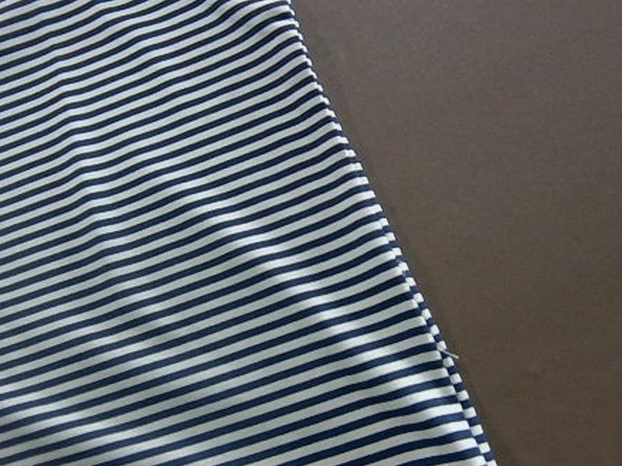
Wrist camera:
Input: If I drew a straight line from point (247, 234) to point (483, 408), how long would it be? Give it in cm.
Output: Estimated: 11.0 cm.
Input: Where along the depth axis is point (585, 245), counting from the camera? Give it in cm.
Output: 24.0 cm or so.
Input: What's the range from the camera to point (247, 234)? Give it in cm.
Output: Around 26.2 cm.
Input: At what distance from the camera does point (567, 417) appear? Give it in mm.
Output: The depth is 231 mm.
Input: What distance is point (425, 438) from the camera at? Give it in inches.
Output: 9.1 in or so.
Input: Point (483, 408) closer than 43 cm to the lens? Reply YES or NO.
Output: YES
